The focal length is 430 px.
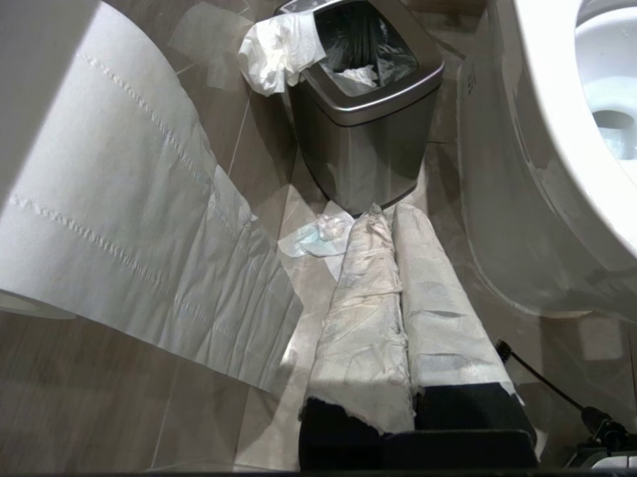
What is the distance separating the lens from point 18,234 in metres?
0.125

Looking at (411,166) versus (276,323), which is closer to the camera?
(276,323)

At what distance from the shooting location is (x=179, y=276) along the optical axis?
0.690 ft

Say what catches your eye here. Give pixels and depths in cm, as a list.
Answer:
- bowl (541, 146): 38.0 cm
- toilet-paper roll (56, 166): 13.5 cm

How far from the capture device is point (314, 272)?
2.512 ft

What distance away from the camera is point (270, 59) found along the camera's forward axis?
55.0 centimetres

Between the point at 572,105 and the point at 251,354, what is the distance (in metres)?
0.350

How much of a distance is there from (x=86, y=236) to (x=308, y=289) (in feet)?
2.033

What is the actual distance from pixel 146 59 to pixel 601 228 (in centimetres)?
33.4

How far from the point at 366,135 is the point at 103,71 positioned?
0.455 metres

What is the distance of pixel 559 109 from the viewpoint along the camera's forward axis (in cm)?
36.3

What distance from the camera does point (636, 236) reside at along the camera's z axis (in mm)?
307

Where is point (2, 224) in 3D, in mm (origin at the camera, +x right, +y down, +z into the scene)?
(-86, -4, 122)

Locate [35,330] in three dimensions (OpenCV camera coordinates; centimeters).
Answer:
(-16.4, 5.4, 25.9)

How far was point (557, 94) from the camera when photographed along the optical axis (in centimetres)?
37.0

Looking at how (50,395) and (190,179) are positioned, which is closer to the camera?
(190,179)

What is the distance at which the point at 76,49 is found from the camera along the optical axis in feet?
0.477

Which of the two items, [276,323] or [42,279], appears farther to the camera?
[276,323]
